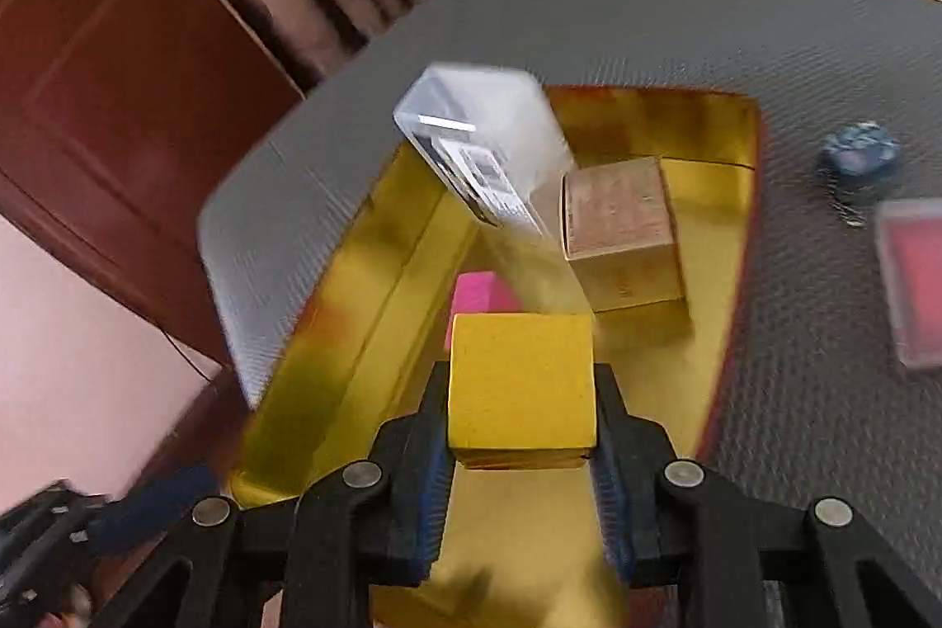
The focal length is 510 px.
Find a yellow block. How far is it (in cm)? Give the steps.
Pixel: (520, 389)
Edge pixels: (449, 391), (595, 391)
Span in the image = 595 - 449 = 146 px
Real span ~ 3.2 cm
Depth = focal length * real span / span in the image = 510 * 3.2 / 146 = 11.2 cm
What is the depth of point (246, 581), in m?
0.064
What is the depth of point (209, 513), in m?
0.069
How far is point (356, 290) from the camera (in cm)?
25.1
